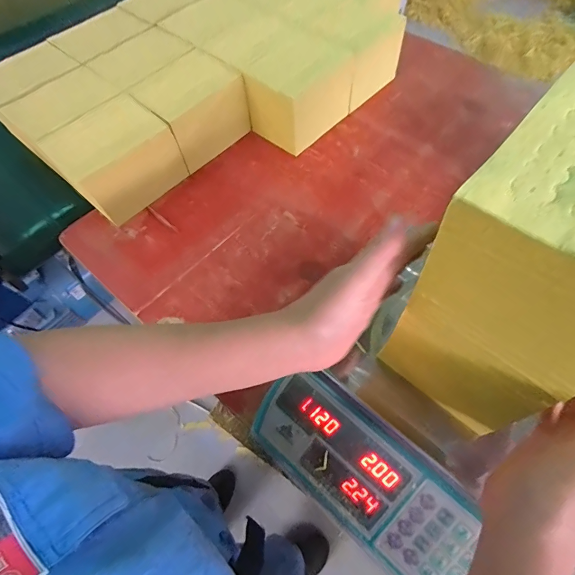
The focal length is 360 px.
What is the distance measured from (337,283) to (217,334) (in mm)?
99

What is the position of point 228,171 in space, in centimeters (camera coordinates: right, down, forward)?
(-10.7, -21.0, 65.0)

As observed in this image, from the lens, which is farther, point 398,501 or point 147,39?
point 147,39

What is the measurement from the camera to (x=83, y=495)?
7.89 inches

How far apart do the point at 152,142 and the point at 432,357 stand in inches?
19.60

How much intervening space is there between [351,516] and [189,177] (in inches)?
22.53

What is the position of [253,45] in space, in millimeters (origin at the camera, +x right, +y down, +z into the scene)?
(-66, -462, 686)

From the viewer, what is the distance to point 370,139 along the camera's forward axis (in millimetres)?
689

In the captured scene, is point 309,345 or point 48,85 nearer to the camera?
point 309,345

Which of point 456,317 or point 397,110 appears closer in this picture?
point 456,317

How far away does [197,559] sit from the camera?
0.23 meters

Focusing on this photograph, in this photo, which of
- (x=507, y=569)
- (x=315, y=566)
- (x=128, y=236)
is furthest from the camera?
(x=315, y=566)

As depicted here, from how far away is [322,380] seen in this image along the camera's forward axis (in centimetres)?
40.0

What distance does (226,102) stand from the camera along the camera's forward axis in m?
0.62

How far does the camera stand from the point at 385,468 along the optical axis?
1.165 ft

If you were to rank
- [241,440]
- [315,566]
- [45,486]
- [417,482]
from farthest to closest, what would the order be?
[315,566] > [241,440] > [417,482] > [45,486]

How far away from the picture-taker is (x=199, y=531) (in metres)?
0.25

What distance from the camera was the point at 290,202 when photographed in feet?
2.03

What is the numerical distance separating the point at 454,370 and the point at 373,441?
0.12 m

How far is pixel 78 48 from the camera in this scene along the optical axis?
0.65 m

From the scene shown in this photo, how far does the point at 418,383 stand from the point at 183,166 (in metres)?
0.52

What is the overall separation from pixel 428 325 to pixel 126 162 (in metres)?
0.49

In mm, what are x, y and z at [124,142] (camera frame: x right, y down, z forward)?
(-244, -217, 535)
